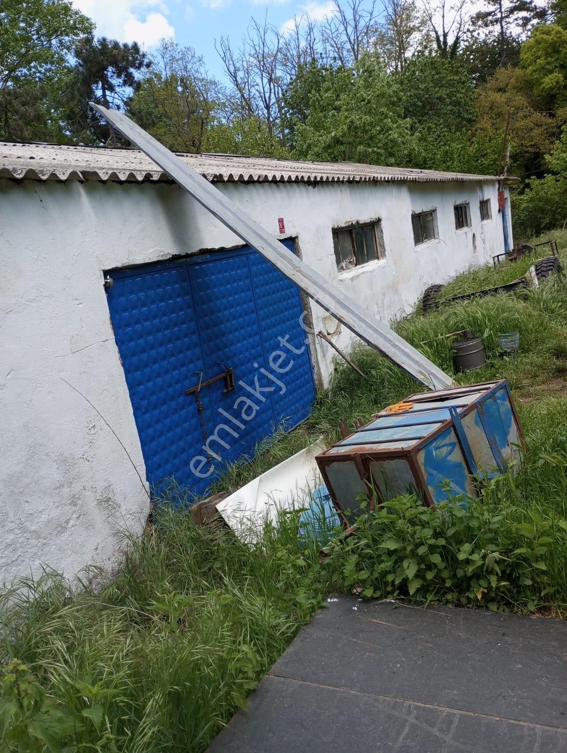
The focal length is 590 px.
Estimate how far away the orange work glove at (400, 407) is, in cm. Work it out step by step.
Opposite edges: (384, 411), (413, 404)
Real size: about 23.9 cm
Size in pixels = sqrt((413 - 384)^2 + (411 - 404)^2) = 30 px
Depth = focal length * real size / size in pixels = 590 * 23.9 / 30 = 470.0 cm
